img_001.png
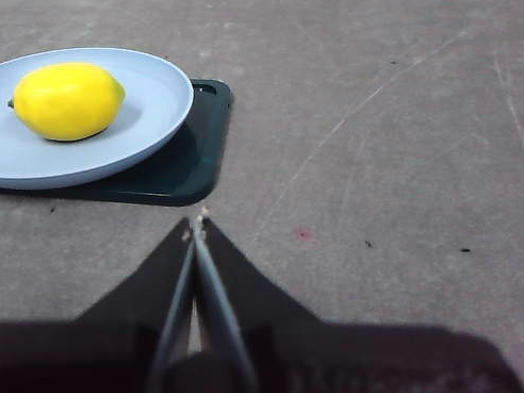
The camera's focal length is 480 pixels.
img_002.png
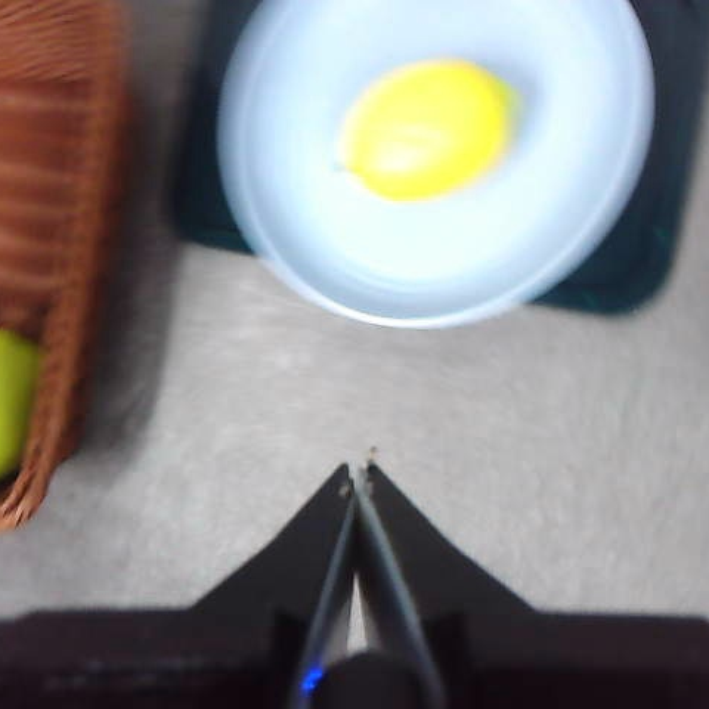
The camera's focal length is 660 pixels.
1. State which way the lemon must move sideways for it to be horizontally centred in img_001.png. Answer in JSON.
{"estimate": "right"}
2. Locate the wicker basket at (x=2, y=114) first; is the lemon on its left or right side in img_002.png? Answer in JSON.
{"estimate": "right"}
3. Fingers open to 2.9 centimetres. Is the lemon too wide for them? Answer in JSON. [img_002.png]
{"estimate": true}
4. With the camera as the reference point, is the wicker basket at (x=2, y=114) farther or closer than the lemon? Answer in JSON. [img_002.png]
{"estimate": "farther"}
